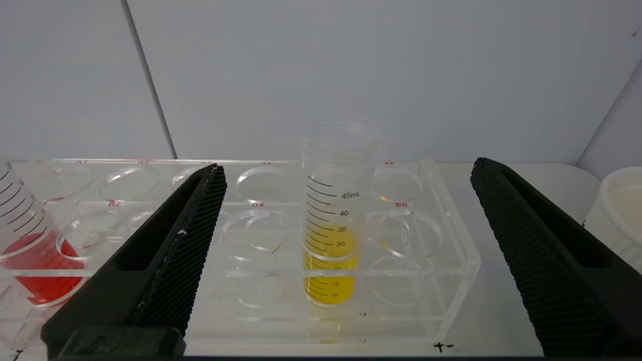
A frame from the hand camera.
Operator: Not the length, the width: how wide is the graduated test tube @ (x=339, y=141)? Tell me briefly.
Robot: In reality, the graduated test tube @ (x=339, y=141) is 0.026 m wide.
